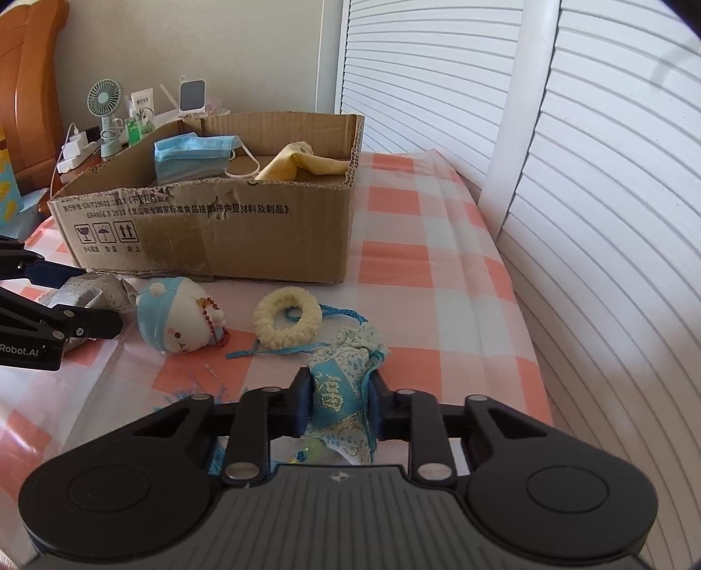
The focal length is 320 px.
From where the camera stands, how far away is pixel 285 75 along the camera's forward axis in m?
0.82

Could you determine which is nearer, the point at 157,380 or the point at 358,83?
the point at 157,380

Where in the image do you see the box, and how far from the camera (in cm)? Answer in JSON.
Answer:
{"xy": [263, 246], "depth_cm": 20.7}

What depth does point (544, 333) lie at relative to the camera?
30.6 cm

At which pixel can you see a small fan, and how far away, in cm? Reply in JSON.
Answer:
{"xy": [104, 110], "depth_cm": 56.1}

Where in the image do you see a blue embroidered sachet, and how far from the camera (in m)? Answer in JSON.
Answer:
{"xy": [344, 386], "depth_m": 0.125}

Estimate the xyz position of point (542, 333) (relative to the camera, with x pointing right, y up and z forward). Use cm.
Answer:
(22.3, -3.6, 30.9)

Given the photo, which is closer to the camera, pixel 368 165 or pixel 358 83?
pixel 368 165

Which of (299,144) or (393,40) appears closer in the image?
(299,144)

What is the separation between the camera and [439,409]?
85 mm

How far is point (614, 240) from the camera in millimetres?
202

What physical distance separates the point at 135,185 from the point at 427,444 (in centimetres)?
38.2

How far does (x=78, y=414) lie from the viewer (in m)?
0.14

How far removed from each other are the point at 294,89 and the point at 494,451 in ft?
3.54

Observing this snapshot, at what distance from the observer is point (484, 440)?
67 mm

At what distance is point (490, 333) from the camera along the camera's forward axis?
20.6 cm

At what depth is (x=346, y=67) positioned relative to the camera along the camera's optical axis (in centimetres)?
78.5

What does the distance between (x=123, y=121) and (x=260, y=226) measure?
0.84m

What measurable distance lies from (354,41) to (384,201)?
70.7 cm

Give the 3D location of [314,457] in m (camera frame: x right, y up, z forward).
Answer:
(-0.010, -0.064, 0.123)
